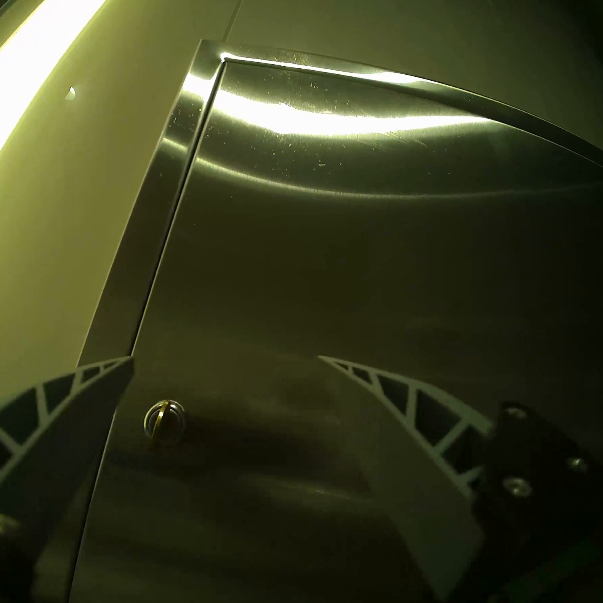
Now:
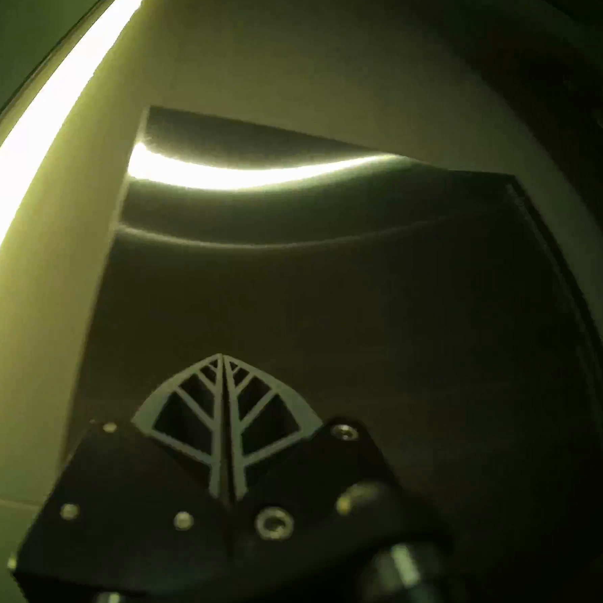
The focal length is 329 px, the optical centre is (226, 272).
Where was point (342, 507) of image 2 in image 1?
on the gripper
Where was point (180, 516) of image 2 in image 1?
on the gripper
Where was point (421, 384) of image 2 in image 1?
[515, 383]
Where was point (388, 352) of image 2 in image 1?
[489, 335]
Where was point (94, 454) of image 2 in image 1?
on the gripper
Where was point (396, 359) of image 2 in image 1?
[496, 346]
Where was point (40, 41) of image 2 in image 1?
out of view
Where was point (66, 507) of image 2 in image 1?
on the gripper
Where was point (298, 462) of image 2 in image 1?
on the gripper
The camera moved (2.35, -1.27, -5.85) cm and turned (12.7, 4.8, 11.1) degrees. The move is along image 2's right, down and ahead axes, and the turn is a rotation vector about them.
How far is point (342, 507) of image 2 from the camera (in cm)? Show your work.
In image 1: it moves with the camera, so can't triangulate
Depth by eye ≈ 5.3 cm
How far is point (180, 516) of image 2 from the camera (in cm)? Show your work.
In image 1: it moves with the camera, so can't triangulate
Depth by eye ≈ 5.4 cm
